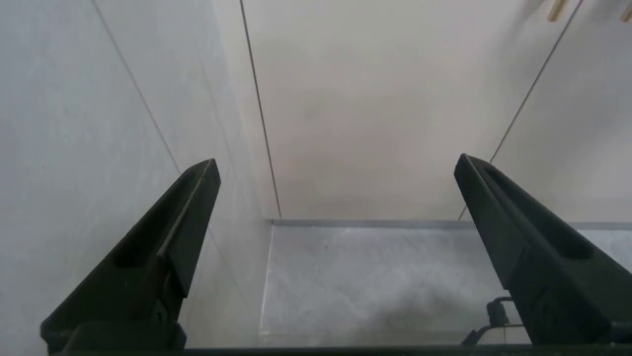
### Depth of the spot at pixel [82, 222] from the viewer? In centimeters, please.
The camera is 16 cm from the spot at pixel [82, 222].

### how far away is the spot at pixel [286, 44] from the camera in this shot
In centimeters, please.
I'd estimate 39 cm.

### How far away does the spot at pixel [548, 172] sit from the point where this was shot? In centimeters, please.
Depth: 60 cm.

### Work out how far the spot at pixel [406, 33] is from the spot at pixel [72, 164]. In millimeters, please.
That's roughly 366 mm.

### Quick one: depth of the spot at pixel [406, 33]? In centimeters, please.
Estimated at 39 cm.

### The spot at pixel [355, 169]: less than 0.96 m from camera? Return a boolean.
True

